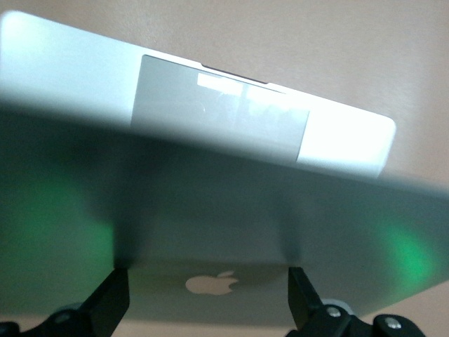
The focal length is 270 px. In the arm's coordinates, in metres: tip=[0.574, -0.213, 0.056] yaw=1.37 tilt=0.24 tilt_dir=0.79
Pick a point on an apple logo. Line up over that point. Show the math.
Apple logo: at (208, 283)
Where the gripper would land: (209, 274)
Error right in the image: about 0.000 m
Error up in the image: about -0.003 m
Image right, in the arm's axes = (cos(yaw), sin(yaw)) = (cos(1.37), sin(1.37)) = (0.199, 0.980)
Image up, in the arm's axes = (-sin(yaw), cos(yaw)) = (-0.980, 0.199)
Move = error right * image right + error up * image up = 0.000 * (0.199, 0.980) + (-0.003) * (-0.980, 0.199) = (0.003, -0.001) m
New position = tip + move = (0.574, -0.213) + (0.003, -0.001) = (0.577, -0.214) m
Distance to move = sqrt(0.003^2 + (-0.001)^2) = 0.003 m
Already lined up (within 0.02 m)? 0.003 < 0.02, so yes
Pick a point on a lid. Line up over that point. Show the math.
Lid: at (224, 210)
Where the gripper would land: (209, 274)
Error right in the image: about 0.001 m
Error up in the image: about 0.058 m
Image right, in the arm's axes = (cos(yaw), sin(yaw)) = (cos(1.37), sin(1.37)) = (0.199, 0.980)
Image up, in the arm's axes = (-sin(yaw), cos(yaw)) = (-0.980, 0.199)
Move = error right * image right + error up * image up = 0.001 * (0.199, 0.980) + 0.058 * (-0.980, 0.199) = (-0.057, 0.013) m
New position = tip + move = (0.574, -0.213) + (-0.057, 0.013) = (0.517, -0.200) m
Distance to move = sqrt((-0.057)^2 + 0.013^2) = 0.058 m
Already lined up (within 0.02 m)? 0.058 >= 0.02, so no
